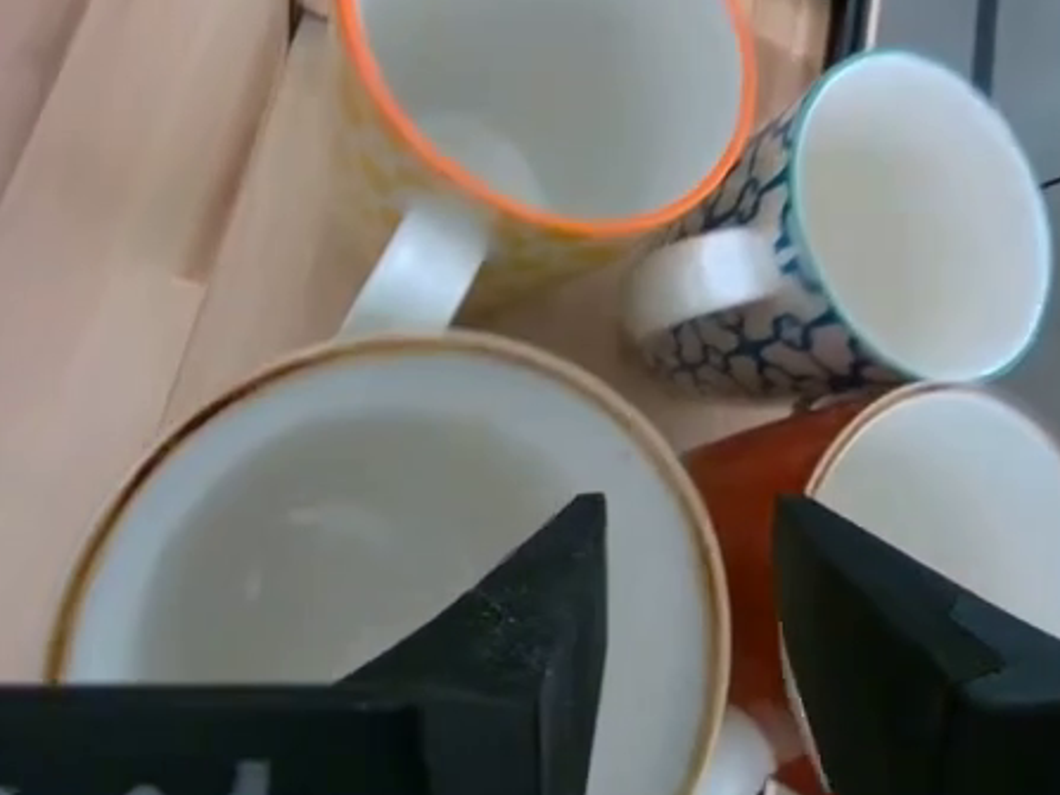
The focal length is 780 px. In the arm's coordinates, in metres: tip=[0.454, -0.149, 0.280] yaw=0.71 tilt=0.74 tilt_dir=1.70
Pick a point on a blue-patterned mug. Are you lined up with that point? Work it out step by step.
Blue-patterned mug: at (892, 221)
Where the gripper would land if lowered vertically: (640, 527)
Gap right in the image ≈ 0.075 m
Gap up in the image ≈ 0.074 m
Image right, in the arm's axes = (cos(yaw), sin(yaw)) = (cos(0.71), sin(0.71)) = (0.758, 0.652)
Image up, in the arm's axes = (-sin(yaw), cos(yaw)) = (-0.652, 0.758)
Move = gap right × image right + gap up × image up = 0.075 × (0.758, 0.652) + 0.074 × (-0.652, 0.758) = (0.009, 0.105) m
Goal = tip + move = (0.454, -0.149) + (0.009, 0.105) = (0.463, -0.044) m
Distance to move = √(0.009² + 0.105²) = 0.105 m
Lined up (within 0.02 m)? 0.105 ≥ 0.02, so no
